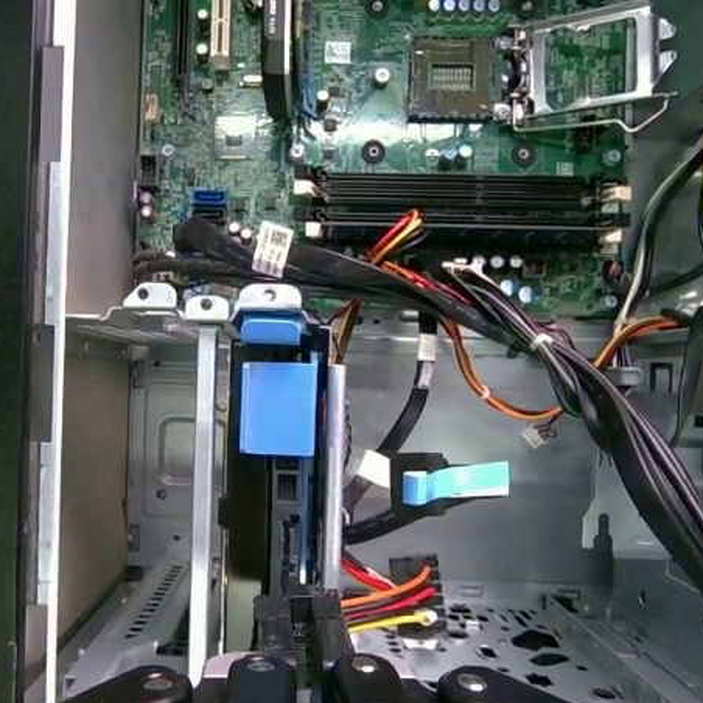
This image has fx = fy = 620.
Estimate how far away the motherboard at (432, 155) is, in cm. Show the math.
Actual size ≈ 24.3 cm
Opposite edges: (141, 152), (626, 158)
Size in the image = √((626 − 141)² + (158 − 152)²) = 485 px
Depth = focal length × actual size ÷ size in the image = 620 × 24.3 ÷ 485 = 31.1 cm
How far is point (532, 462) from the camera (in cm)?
32.3
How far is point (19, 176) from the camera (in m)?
0.16
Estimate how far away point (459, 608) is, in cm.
30.9
